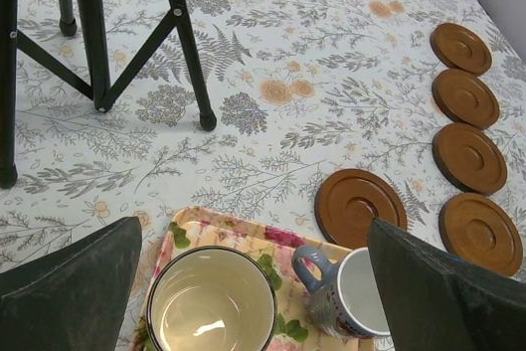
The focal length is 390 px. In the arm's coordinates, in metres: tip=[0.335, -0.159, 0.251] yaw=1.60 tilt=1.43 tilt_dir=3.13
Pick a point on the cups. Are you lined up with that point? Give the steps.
Cups: at (212, 311)
Going straight down, the gripper lands at: (184, 331)
Error right in the image ≈ 0.022 m
Error up in the image ≈ 0.018 m
Image right, in the arm's axes = (cos(yaw), sin(yaw)) = (cos(1.60), sin(1.60)) = (-0.029, 1.000)
Image up, in the arm's axes = (-sin(yaw), cos(yaw)) = (-1.000, -0.029)
Move = error right · image right + error up · image up = 0.022 · (-0.029, 1.000) + 0.018 · (-1.000, -0.029) = (-0.019, 0.021) m
Target = tip + move = (0.335, -0.159) + (-0.019, 0.021) = (0.316, -0.138) m
Length of the move = √((-0.019)² + 0.021²) = 0.028 m
Lined up (within 0.02 m)? 0.028 ≥ 0.02, so no
